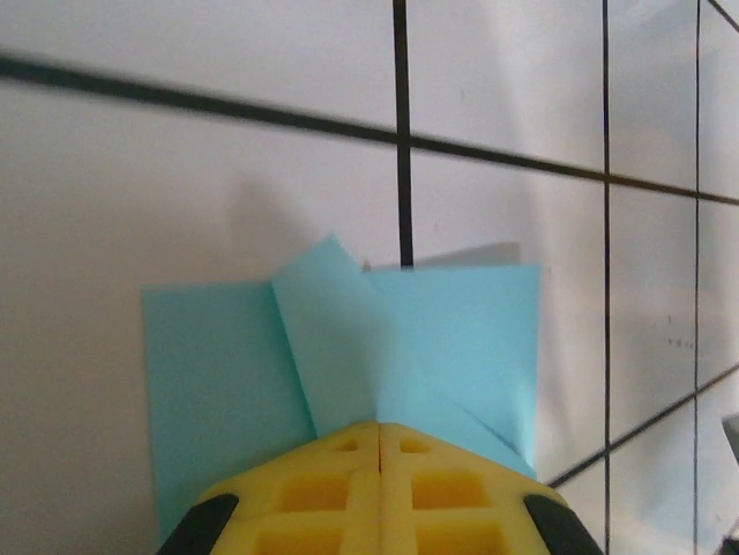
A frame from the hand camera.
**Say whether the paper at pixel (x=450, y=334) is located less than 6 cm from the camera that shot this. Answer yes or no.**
No.

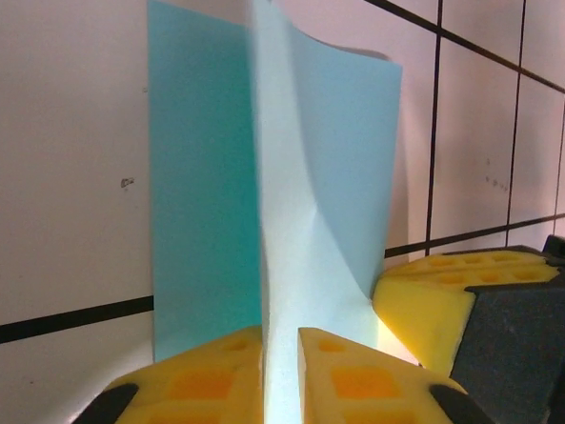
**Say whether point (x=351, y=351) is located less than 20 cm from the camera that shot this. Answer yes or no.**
Yes.

